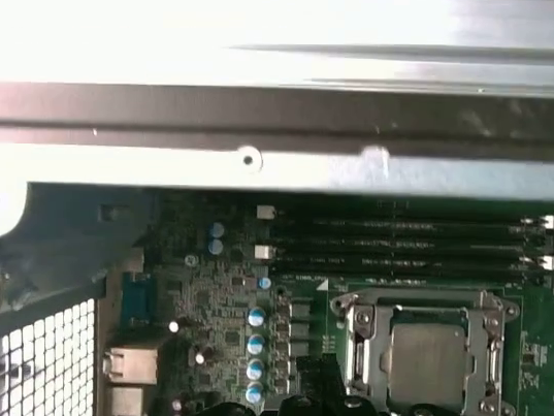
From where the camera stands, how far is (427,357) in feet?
0.694

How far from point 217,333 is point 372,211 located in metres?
0.109

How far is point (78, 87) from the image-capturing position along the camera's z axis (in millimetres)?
76

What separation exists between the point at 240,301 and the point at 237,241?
33mm

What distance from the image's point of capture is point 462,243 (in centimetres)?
21.7

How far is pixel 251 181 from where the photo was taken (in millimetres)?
75

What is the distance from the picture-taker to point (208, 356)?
8.66 inches

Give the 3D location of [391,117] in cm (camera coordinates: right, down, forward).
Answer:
(2.1, -1.6, 7.3)

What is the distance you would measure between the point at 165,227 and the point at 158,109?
0.159 m

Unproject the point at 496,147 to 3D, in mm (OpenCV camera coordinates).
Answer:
(40, -11, 72)

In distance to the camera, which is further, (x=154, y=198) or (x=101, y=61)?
(x=101, y=61)

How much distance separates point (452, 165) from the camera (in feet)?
0.239

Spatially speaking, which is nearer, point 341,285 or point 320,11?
point 341,285

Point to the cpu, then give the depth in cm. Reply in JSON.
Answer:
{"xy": [428, 362], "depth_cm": 21.1}

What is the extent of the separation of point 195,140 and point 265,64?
0.188 meters

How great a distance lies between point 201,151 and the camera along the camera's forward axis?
0.076m

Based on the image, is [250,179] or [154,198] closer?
[250,179]

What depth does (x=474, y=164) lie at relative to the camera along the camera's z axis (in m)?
0.073
